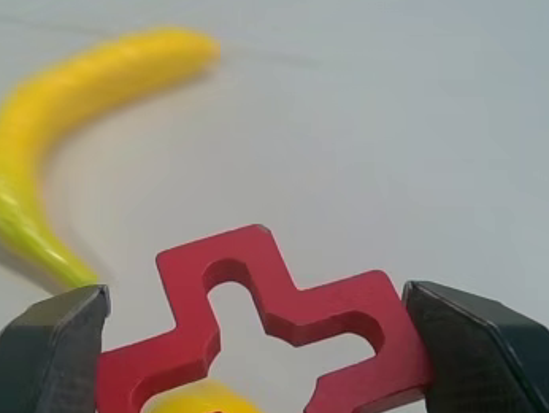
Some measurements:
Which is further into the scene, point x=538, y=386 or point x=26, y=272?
Point x=26, y=272
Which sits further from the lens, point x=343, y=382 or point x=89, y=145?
Point x=89, y=145
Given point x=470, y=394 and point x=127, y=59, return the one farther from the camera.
Point x=127, y=59
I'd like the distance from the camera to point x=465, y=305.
3.4 inches
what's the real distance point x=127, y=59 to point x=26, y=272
4.3 inches
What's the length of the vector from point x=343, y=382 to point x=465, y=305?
0.8 inches
